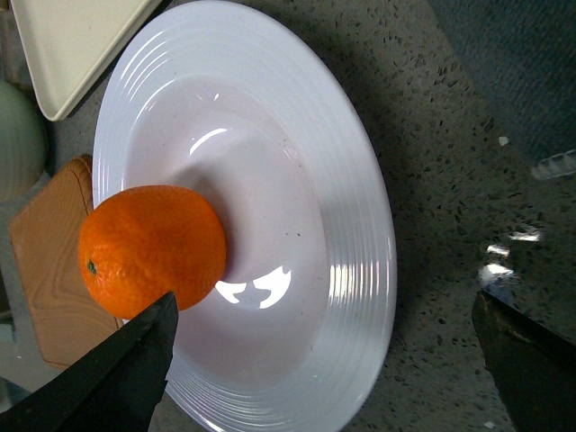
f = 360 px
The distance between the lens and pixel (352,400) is 13.3 centimeters.
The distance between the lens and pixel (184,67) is 17.0 centimeters.
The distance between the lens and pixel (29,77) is 38.4 centimeters.
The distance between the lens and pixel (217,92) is 17.0 centimeters.
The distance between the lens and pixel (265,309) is 19.5 centimeters.
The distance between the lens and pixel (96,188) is 24.3 centimeters.
